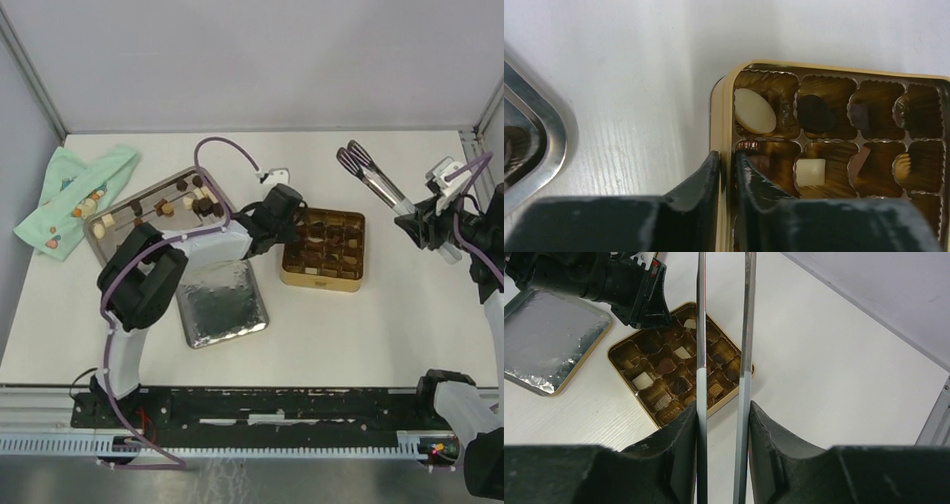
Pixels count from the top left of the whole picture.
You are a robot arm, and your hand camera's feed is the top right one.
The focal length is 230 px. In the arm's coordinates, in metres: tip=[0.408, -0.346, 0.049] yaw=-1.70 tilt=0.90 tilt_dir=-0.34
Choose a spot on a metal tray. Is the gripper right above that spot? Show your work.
Metal tray: at (549, 137)
Where the gripper would land: (717, 149)
Offset right in the picture ≈ -0.113 m
Offset up in the picture ≈ 0.013 m
Picture right, in the arm's axes = (cos(yaw), sin(yaw)) = (cos(-1.70), sin(-1.70)) = (-0.129, -0.992)
Picture up, in the arm's axes = (-sin(yaw), cos(yaw)) = (0.992, -0.129)
Move = offset right × picture right + offset up × picture up = -0.113 × (-0.129, -0.992) + 0.013 × (0.992, -0.129) = (0.027, 0.110) m
Goal = tip + move = (0.408, -0.346) + (0.027, 0.110) = (0.435, -0.236) m
Length of the move = √(0.027² + 0.110²) = 0.113 m
Lined up (within 0.02 m)? 0.113 ≥ 0.02, so no
